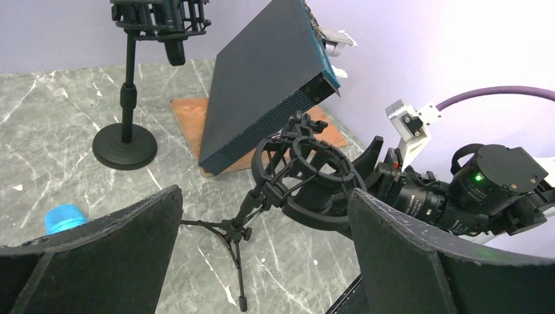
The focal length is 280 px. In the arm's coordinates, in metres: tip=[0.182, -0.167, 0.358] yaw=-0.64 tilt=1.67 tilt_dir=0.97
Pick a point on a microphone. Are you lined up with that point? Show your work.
Microphone: pixel (164, 21)
Where the gripper would land if it went straight down: below the picture
Gap right in the picture ≈ -0.115 m
Gap up in the picture ≈ 0.238 m
Picture right, in the arm's axes = (cos(yaw), sin(yaw)) = (cos(-0.64), sin(-0.64)) = (0.802, -0.597)
Picture up, in the arm's axes = (-sin(yaw), cos(yaw)) = (0.597, 0.802)
Move = gap right × picture right + gap up × picture up = -0.115 × (0.802, -0.597) + 0.238 × (0.597, 0.802) = (0.050, 0.260) m
Goal = tip + move = (0.182, -0.167) + (0.050, 0.260) = (0.232, 0.093) m
Distance to move = √(0.050² + 0.260²) = 0.265 m
Lined up (within 0.02 m)? 0.265 ≥ 0.02, so no
